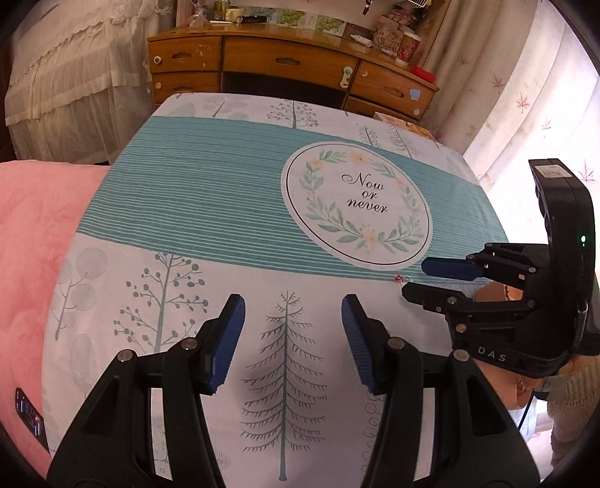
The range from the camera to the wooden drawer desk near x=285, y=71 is 693 mm.
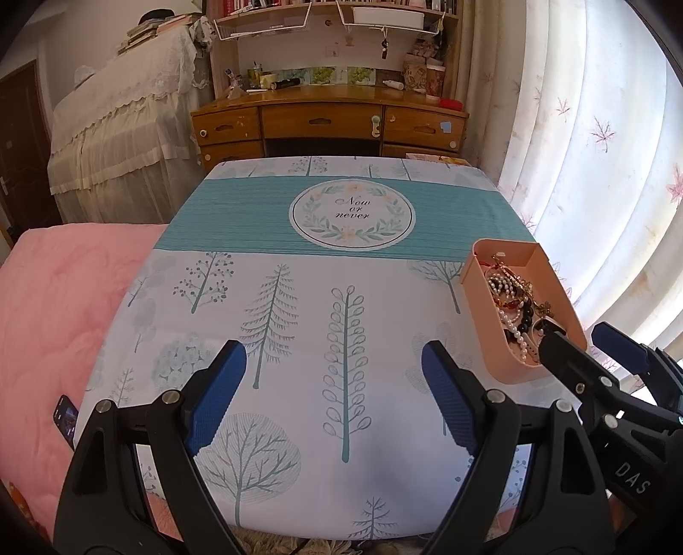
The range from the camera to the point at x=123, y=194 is 1078 mm.
